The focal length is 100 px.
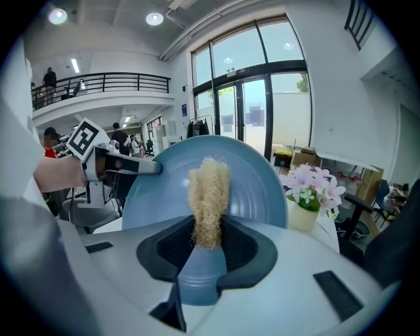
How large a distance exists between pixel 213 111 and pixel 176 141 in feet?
6.47

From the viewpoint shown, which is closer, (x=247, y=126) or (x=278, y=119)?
(x=278, y=119)

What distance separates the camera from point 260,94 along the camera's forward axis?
1.99 metres

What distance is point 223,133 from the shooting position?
300.9 centimetres

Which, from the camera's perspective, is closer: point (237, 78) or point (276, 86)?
point (276, 86)

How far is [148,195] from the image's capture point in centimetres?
18.0

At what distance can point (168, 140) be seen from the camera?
397.0 cm

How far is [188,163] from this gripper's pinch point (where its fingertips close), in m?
0.10

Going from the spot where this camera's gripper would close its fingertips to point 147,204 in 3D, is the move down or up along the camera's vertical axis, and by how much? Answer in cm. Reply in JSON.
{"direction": "down", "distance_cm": 2.4}

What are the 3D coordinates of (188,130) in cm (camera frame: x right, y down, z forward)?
(-66.2, -119.3, 321.6)

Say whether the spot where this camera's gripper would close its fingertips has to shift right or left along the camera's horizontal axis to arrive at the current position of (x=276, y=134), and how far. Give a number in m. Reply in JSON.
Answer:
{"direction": "right", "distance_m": 1.659}

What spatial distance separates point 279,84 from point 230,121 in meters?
1.64

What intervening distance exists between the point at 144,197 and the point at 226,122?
3.09 m

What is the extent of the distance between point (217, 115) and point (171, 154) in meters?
3.16

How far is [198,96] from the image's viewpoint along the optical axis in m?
3.19

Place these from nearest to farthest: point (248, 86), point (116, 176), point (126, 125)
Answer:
point (116, 176)
point (248, 86)
point (126, 125)

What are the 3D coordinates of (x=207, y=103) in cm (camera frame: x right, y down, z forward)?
(-1.8, -211.0, 304.3)

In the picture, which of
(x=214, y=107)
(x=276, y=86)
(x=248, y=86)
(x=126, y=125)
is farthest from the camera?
(x=126, y=125)

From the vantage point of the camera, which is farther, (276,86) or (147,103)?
(147,103)

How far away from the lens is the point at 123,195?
0.577 feet

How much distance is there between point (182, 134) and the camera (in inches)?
150.70

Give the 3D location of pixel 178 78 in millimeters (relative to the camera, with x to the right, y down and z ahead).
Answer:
(-1205, -3523, 3115)

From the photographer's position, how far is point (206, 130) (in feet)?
9.66

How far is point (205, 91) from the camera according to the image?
289.0cm

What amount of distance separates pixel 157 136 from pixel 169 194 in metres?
4.99

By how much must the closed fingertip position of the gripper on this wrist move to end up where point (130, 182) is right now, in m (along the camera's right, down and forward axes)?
(-0.161, -0.017, 0.073)

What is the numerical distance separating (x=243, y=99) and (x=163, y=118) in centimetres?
396.3
